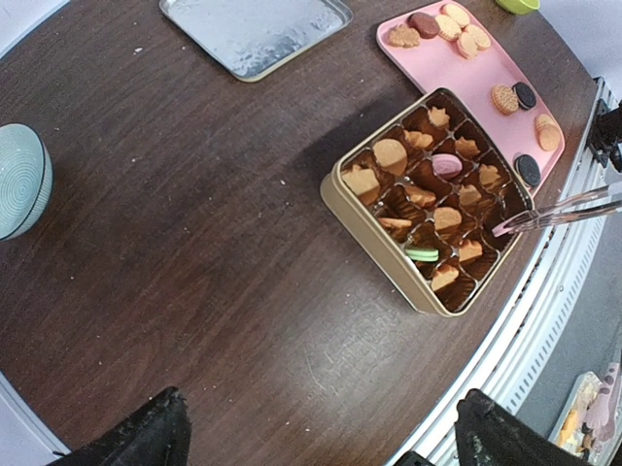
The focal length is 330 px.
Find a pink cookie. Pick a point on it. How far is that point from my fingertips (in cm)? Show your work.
Where the fingertips would meet: pixel (322, 412), depth ≈ 9.3 cm
Pink cookie: pixel (445, 164), depth ≈ 30.8 cm
Ahead = object depth − fingertip depth = 30.8 − 9.3 = 21.5 cm
Right of the fingertips ≈ 12.6 cm
Down from the fingertips ≈ -13.2 cm
Distance = √(ahead² + right² + down²) = √(21.5² + 12.6² + (-13.2)²) = 28.2 cm
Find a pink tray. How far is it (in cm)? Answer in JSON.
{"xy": [434, 65], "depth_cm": 37.8}
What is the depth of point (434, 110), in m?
0.32
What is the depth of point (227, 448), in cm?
26.9
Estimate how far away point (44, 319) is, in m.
0.24
